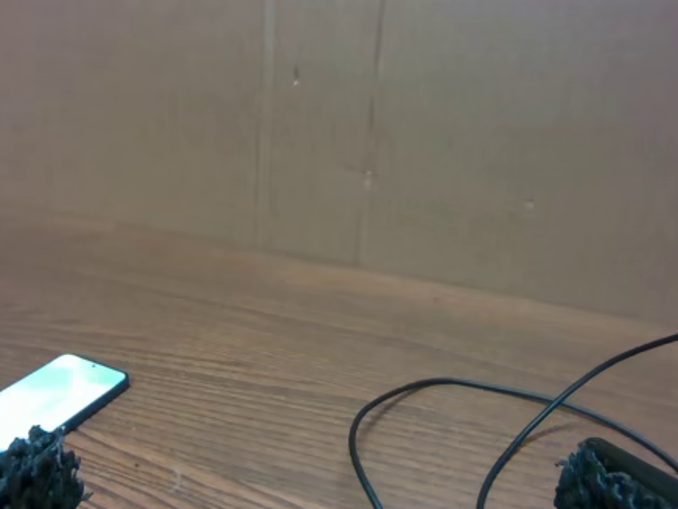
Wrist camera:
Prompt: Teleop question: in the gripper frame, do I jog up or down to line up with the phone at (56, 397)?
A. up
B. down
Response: B

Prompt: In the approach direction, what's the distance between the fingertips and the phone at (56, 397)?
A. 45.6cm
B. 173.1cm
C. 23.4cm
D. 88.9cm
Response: C

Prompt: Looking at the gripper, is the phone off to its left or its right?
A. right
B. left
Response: B

